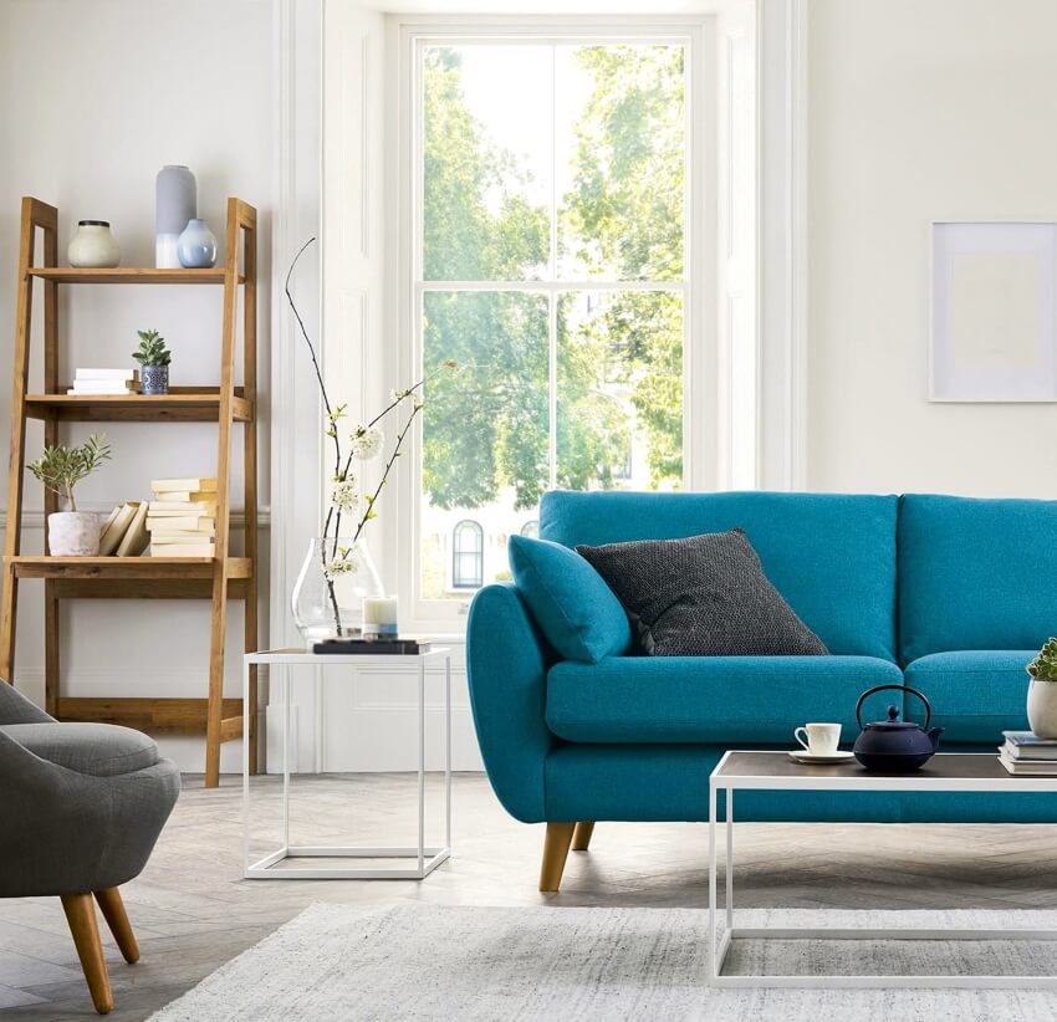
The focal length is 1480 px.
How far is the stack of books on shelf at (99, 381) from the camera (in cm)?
518.8
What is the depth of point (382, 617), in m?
3.564
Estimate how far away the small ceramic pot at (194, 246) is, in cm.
520.7
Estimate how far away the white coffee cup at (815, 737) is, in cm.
257.0
